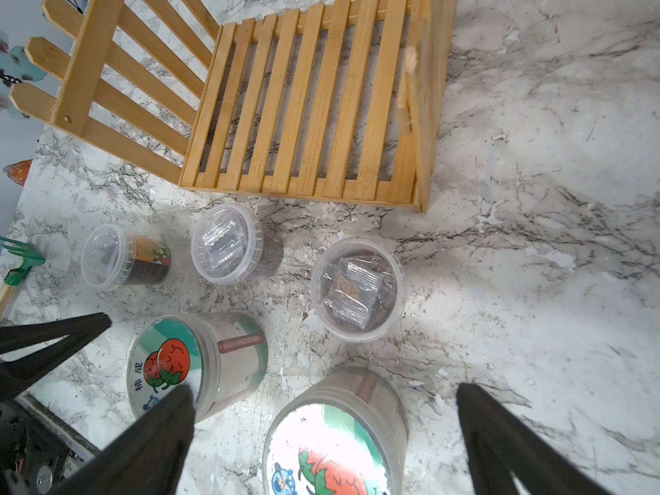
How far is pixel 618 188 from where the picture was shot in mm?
214

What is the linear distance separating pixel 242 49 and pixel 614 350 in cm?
44.8

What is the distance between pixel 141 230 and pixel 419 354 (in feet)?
1.232

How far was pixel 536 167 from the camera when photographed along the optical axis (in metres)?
0.233

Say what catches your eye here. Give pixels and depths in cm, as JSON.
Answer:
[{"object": "green hand rake", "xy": [17, 276], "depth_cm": 42.7}]

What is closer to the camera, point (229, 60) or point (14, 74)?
point (229, 60)

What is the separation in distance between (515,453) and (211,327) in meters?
0.197

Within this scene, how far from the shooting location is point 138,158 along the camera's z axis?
0.927ft

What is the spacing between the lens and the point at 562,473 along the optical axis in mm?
63

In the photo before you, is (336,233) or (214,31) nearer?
(336,233)

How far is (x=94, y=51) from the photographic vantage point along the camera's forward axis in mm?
230

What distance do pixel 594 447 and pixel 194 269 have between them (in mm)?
381

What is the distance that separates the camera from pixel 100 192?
0.414 m

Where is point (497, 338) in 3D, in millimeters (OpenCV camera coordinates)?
(129, 65, 221)

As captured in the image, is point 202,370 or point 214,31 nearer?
point 202,370

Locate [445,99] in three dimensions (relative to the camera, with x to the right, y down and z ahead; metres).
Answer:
(0.109, -0.131, 0.267)

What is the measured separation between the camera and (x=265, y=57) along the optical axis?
0.328 metres

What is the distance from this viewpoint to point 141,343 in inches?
7.86
